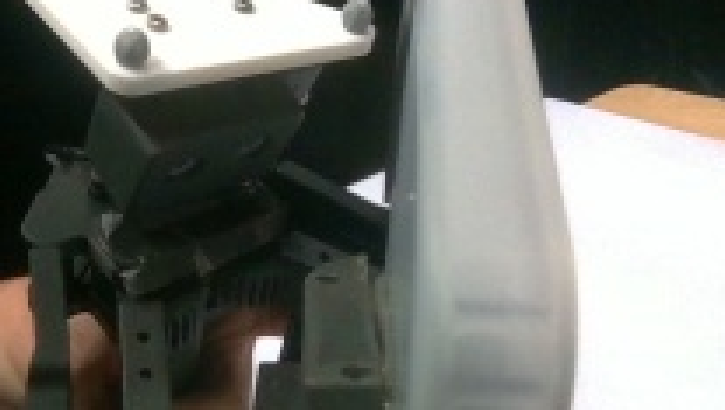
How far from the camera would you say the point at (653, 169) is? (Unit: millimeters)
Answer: approx. 550 millimeters
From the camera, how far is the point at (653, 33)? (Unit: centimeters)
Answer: approx. 160.2 centimeters
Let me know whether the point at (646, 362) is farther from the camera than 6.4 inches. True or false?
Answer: true
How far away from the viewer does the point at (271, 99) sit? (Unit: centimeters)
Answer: approx. 18.8 centimeters
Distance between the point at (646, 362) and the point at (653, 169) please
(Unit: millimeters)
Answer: approx. 212 millimeters
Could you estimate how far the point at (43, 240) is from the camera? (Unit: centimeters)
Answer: approx. 18.0 centimeters
